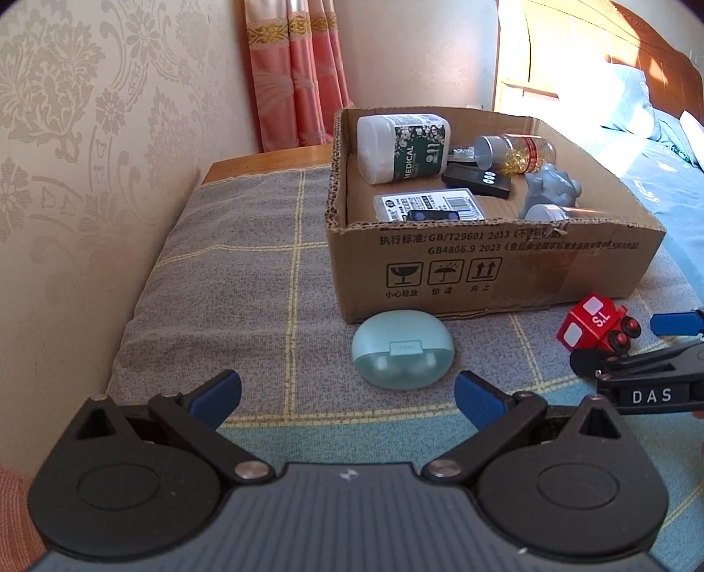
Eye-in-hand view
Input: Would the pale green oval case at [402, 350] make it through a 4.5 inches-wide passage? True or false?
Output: True
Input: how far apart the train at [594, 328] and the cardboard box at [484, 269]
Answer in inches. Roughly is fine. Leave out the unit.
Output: 3
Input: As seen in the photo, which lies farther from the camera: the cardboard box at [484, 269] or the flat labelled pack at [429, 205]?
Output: flat labelled pack
